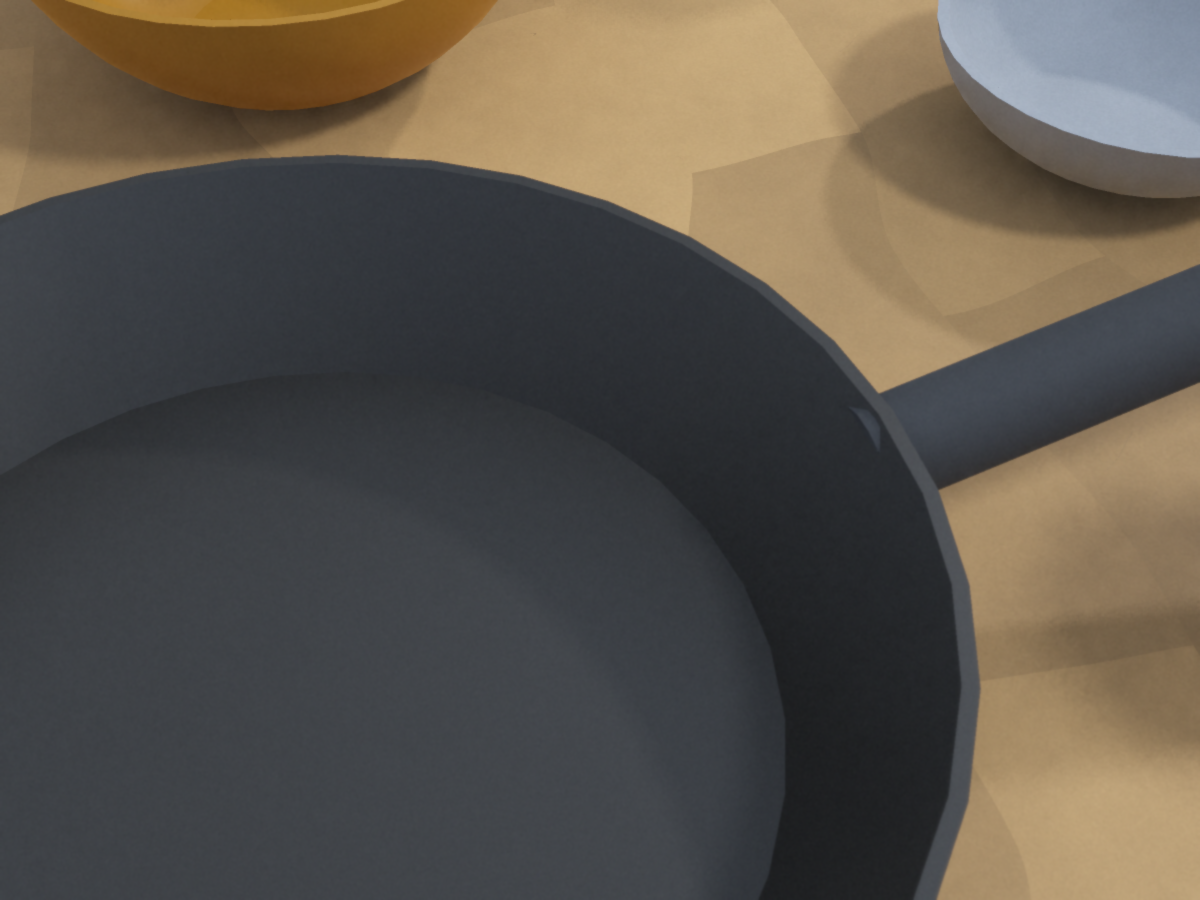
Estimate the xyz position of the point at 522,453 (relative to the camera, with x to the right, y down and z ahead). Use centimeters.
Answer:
(-1.7, 0.1, 32.6)

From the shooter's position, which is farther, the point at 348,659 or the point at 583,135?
the point at 583,135

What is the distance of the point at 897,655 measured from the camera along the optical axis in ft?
0.840

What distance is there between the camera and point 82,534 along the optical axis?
1.014 feet

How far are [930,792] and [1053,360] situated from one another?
9.3cm

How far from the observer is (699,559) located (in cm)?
30.6

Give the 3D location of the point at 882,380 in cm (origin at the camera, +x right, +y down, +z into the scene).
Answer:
(6.6, -1.6, 34.9)

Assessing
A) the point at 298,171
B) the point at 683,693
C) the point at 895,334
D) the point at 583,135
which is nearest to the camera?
the point at 683,693

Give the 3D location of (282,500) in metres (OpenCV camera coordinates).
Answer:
(-0.067, 0.011, 0.316)

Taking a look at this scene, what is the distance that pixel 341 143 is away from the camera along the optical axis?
410mm

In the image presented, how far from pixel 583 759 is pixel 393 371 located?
0.111 meters

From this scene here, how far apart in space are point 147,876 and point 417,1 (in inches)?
8.55

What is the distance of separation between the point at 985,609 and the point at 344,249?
16.0 centimetres

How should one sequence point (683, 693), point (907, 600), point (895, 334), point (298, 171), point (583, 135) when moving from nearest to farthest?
point (907, 600)
point (683, 693)
point (298, 171)
point (895, 334)
point (583, 135)

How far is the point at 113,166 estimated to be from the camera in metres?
0.402

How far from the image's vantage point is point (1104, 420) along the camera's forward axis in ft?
0.944

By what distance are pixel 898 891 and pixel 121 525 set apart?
0.584 feet

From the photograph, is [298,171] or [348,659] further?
[298,171]

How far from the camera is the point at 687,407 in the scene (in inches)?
12.39

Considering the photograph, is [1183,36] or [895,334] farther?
[1183,36]

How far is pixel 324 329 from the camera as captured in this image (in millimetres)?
340

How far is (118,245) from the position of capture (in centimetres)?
32.5

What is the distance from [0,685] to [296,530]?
0.064 meters
